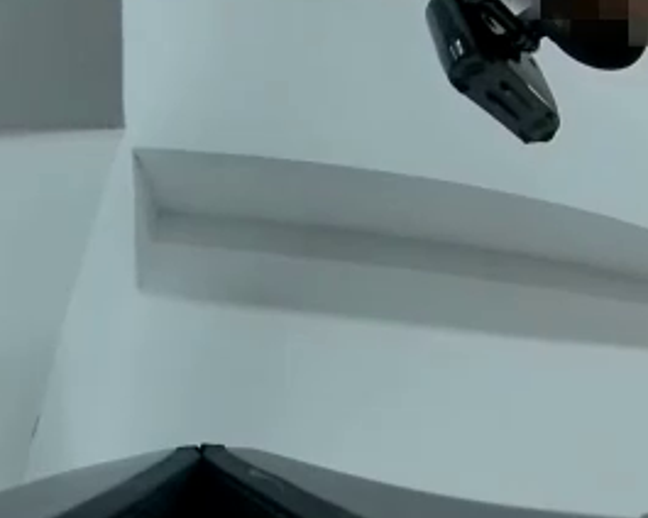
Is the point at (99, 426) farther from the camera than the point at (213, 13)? Nope
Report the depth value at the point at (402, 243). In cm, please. 64.2 cm
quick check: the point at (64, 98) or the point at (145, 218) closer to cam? The point at (64, 98)
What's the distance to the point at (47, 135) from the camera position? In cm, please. 37.6 cm
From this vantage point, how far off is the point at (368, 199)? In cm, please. 54.6 cm
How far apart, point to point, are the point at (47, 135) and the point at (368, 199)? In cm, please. 45.1 cm
